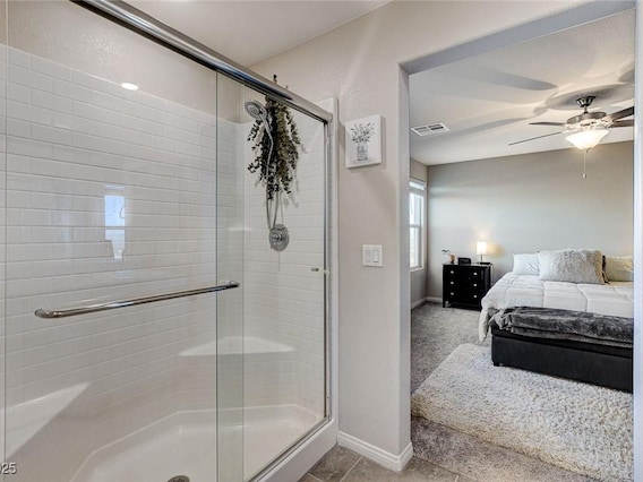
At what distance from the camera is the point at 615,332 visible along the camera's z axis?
100 inches

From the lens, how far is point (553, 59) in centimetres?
235

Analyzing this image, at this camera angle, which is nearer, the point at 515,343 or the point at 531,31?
the point at 531,31

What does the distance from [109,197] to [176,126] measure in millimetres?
645

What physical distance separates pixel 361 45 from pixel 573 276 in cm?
388

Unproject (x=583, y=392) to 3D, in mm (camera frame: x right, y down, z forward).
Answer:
(1993, 1151, 2529)

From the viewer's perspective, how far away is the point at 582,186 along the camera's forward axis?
4773 mm

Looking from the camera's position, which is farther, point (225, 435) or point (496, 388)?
point (496, 388)

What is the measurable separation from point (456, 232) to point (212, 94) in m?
4.72

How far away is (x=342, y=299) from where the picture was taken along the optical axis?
74.7 inches

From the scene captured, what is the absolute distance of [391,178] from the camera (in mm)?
1716

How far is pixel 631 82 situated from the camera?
8.80 feet

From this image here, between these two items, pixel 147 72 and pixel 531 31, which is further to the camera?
pixel 147 72

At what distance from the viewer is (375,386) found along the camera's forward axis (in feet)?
5.82

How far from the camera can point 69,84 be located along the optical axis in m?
1.56

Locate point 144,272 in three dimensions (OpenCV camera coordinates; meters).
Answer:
(-1.04, 0.18, 1.90)

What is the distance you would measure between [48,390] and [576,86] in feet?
13.5

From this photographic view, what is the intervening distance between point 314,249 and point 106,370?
1309 mm

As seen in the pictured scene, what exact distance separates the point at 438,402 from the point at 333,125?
2.02 m

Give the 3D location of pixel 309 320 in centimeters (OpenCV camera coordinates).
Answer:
(-8, 50, 205)

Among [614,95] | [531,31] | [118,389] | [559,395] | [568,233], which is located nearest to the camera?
[531,31]

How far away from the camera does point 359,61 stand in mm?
1814

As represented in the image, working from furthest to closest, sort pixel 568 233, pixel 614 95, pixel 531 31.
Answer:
pixel 568 233, pixel 614 95, pixel 531 31
